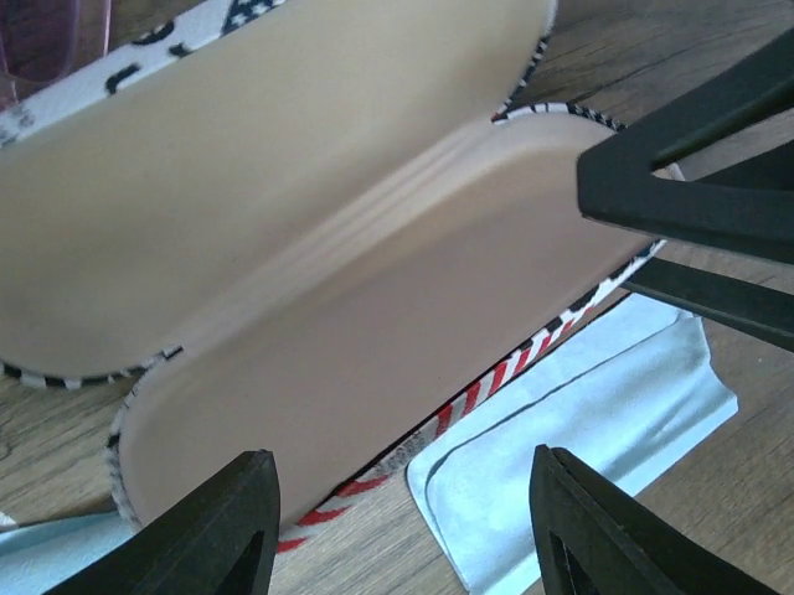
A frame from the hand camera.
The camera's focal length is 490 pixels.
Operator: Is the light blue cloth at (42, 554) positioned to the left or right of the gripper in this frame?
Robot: left
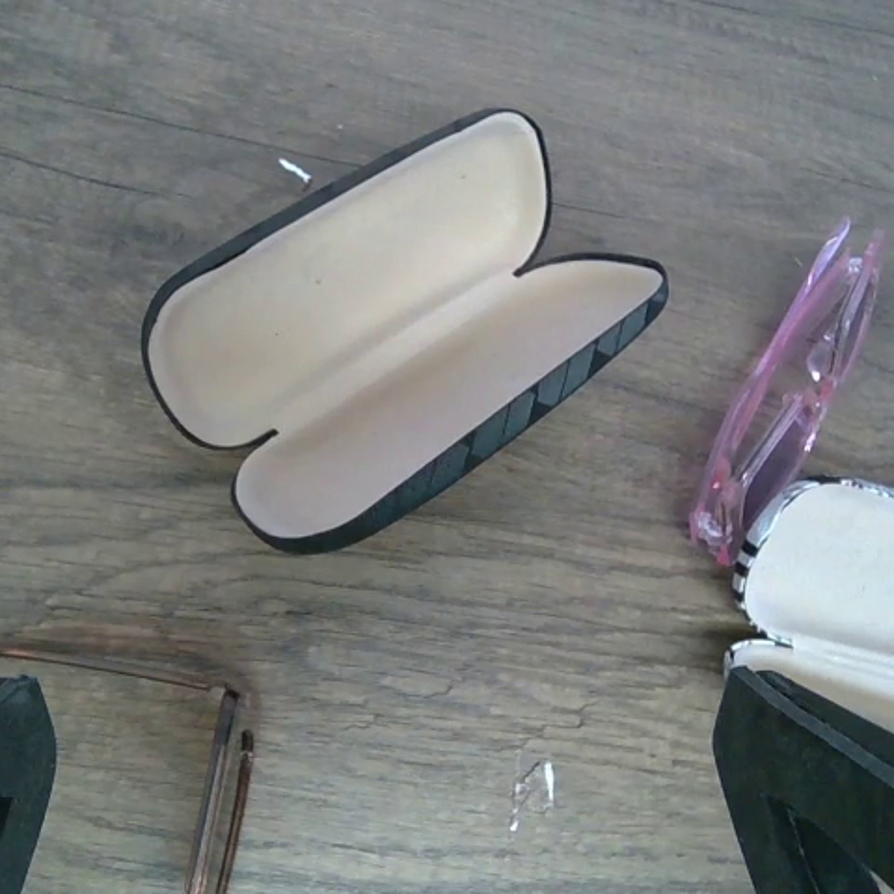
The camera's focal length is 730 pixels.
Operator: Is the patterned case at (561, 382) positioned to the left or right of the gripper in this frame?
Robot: right
